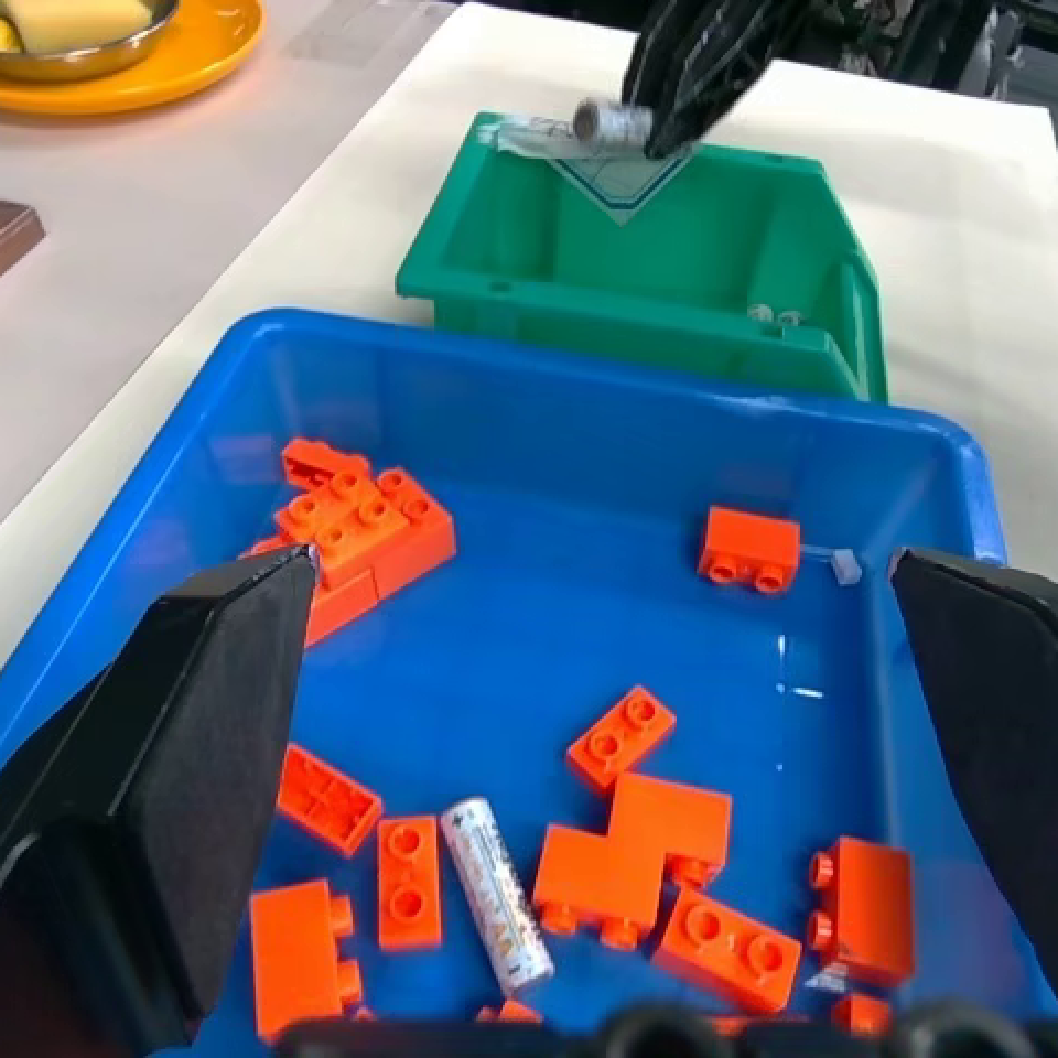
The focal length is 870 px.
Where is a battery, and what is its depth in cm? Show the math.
Pixel: (494, 891)
Endpoints: (458, 804), (530, 985)
Apparent size = sqrt((530 - 458)^2 + (985 - 804)^2) = 195 px
Actual size ≈ 4.5 cm
Depth = focal length * actual size / apparent size = 870 * 4.5 / 195 = 20.1 cm
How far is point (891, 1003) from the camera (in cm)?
20.0
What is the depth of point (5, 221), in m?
0.37
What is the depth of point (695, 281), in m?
0.36
